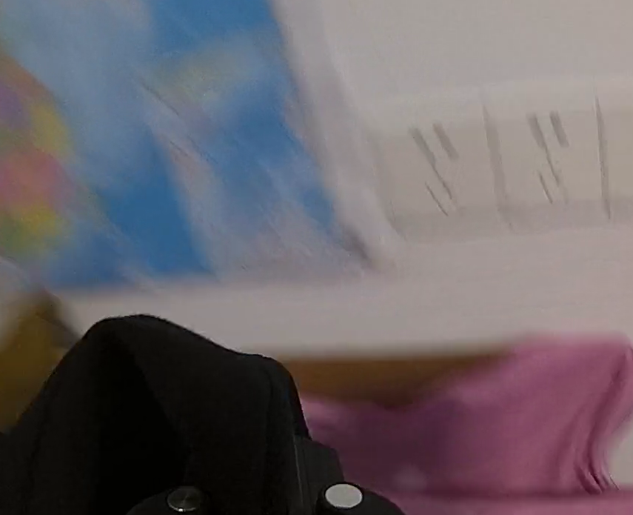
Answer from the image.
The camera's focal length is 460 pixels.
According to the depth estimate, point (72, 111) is 14.5 in from the camera.
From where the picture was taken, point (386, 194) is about 13.0 in away.
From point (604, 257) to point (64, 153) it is 19.2 in.
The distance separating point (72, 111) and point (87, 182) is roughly 2.9 in.
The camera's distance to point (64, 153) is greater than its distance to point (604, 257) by 3.7 in.
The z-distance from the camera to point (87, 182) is 15.8 in.
